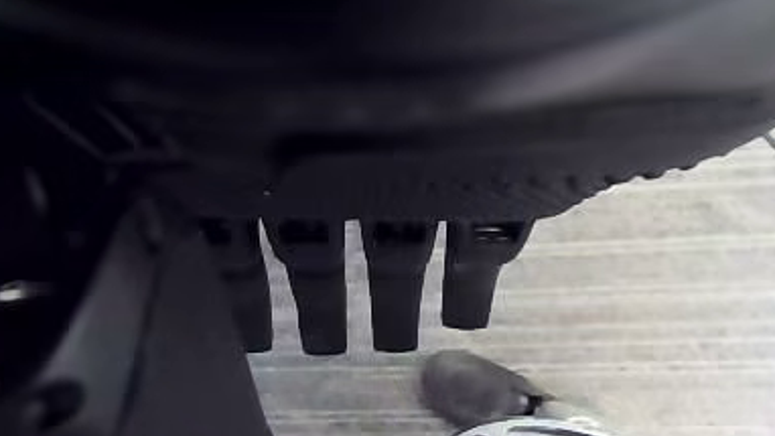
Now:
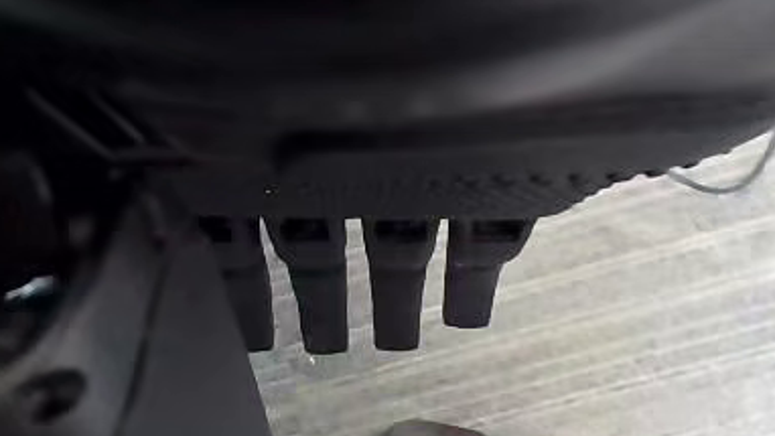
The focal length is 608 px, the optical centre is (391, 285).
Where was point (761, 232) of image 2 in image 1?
out of view
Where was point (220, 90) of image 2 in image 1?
on the gripper
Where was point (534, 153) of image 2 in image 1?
on the gripper
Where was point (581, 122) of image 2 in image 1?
on the gripper
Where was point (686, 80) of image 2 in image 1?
on the gripper
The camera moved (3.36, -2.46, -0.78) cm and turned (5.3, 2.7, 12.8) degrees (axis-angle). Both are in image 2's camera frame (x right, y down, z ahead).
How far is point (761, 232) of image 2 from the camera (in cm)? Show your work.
Same point in image 1: out of view, so can't triangulate
Depth ≈ 53.5 cm
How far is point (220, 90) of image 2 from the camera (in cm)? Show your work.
Same point in image 1: it moves with the camera, so can't triangulate
Depth ≈ 5.7 cm
